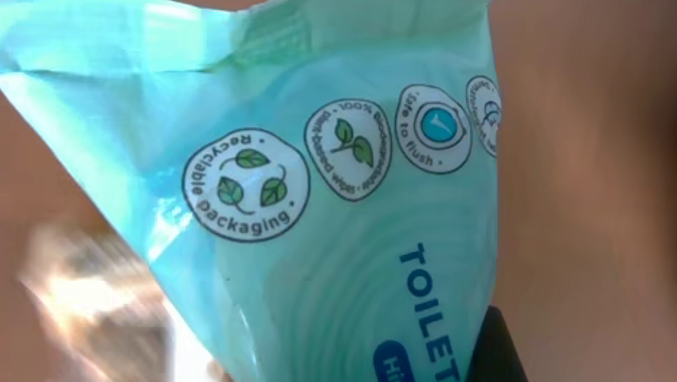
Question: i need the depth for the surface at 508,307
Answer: The depth of the surface at 508,307 is 29.0 cm.

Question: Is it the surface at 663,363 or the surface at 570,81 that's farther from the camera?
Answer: Of the pair the surface at 663,363 and the surface at 570,81, the one farther out is the surface at 570,81.

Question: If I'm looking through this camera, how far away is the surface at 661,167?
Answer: Along the camera's viewing axis, the surface at 661,167 is 29.6 cm out.

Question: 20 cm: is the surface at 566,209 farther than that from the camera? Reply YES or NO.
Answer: YES.

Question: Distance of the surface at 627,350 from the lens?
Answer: The distance between the camera and the surface at 627,350 comes out to 27.4 cm.

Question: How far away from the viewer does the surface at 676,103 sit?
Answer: The surface at 676,103 is at a depth of 30.4 cm.

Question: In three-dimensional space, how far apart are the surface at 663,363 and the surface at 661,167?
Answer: A straight line from the surface at 663,363 to the surface at 661,167 would be 11.8 cm long.

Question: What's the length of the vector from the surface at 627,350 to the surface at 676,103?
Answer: A string stretched from the surface at 627,350 to the surface at 676,103 would measure 16.3 cm.

